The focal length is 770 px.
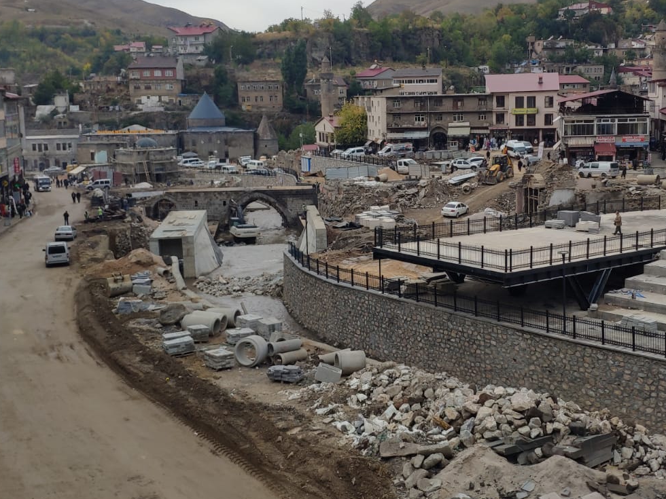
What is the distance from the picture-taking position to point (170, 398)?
63.8ft

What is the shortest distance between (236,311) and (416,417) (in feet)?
31.6

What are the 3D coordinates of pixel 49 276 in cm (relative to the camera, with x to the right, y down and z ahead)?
(-1125, 103, 3224)

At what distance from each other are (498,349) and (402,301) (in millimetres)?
4174

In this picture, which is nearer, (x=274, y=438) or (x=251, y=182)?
(x=274, y=438)

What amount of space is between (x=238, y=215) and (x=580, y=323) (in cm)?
4247

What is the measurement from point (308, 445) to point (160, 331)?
960 cm

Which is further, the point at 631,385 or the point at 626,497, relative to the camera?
the point at 631,385

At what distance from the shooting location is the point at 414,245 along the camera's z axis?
24.2m

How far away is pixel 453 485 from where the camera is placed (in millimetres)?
14495

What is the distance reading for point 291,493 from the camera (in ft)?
49.0

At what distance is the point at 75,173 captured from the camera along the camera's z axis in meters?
72.9

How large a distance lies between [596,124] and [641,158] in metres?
3.65

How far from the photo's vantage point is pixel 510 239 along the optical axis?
2413 centimetres

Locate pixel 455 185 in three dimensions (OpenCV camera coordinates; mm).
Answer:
(7943, -4174, 49012)

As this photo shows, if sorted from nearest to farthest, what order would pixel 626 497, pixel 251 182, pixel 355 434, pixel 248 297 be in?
1. pixel 626 497
2. pixel 355 434
3. pixel 248 297
4. pixel 251 182

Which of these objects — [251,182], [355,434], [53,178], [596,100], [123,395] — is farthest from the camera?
[53,178]

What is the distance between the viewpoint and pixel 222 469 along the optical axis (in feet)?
52.6

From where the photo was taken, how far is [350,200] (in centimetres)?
5188

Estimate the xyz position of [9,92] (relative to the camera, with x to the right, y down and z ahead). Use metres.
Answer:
(-22.34, -11.01, 55.51)

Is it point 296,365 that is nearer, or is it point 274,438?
point 274,438

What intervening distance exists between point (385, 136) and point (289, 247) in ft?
123

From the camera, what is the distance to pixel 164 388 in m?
20.0
